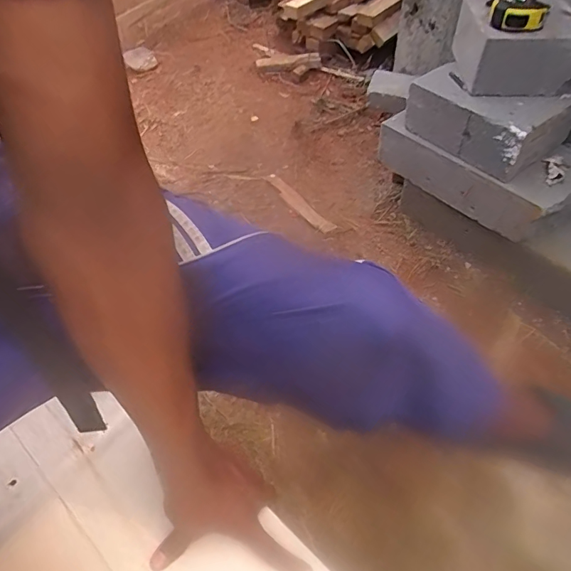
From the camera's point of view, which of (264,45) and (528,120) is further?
(264,45)

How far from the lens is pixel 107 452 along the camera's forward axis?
522mm

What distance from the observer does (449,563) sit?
0.616m

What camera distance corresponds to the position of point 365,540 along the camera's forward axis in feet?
2.109

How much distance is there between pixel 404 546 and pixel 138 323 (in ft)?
1.837

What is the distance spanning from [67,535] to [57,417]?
14.1cm

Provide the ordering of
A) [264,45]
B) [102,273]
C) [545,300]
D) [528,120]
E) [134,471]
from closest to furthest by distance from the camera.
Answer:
[102,273], [134,471], [528,120], [545,300], [264,45]

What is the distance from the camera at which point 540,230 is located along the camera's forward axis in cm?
85.6

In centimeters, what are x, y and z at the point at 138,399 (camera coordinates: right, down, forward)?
(-10.8, 8.4, 32.4)

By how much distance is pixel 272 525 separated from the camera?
461mm

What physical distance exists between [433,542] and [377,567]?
89 millimetres

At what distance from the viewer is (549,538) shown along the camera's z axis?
61.1 cm

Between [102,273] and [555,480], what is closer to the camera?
[102,273]

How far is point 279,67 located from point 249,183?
26.12 inches

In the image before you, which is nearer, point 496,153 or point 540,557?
point 540,557

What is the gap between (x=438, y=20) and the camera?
51.40 inches

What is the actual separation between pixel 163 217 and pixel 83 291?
0.066 metres

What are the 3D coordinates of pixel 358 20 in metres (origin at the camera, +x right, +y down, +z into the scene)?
(0.261, -0.940, 1.550)

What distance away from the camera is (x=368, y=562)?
0.628 m

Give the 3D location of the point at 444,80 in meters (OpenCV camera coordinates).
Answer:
(0.341, -0.438, 0.930)

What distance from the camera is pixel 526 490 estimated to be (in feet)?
2.108

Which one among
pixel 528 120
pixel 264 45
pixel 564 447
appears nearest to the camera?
pixel 564 447

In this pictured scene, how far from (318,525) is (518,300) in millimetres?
587
